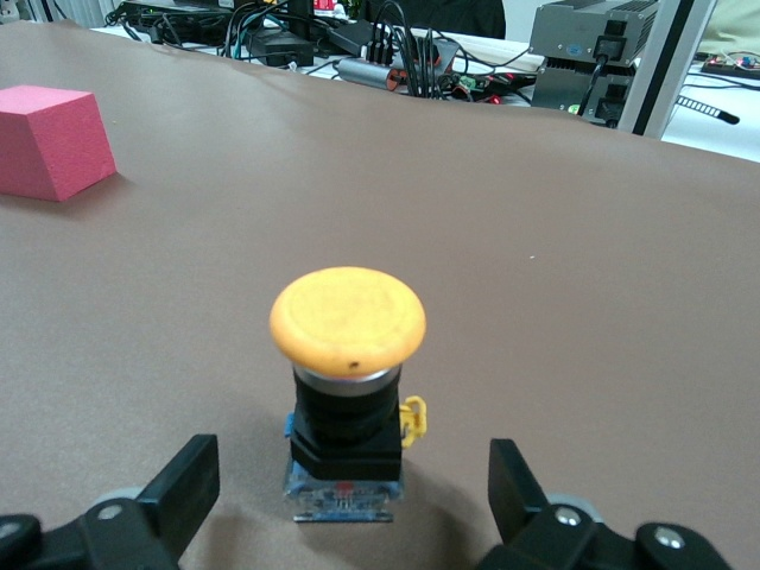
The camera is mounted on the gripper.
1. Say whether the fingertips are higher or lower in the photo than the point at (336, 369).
Lower
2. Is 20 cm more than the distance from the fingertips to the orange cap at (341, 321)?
Yes
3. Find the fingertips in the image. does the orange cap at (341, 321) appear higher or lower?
Higher
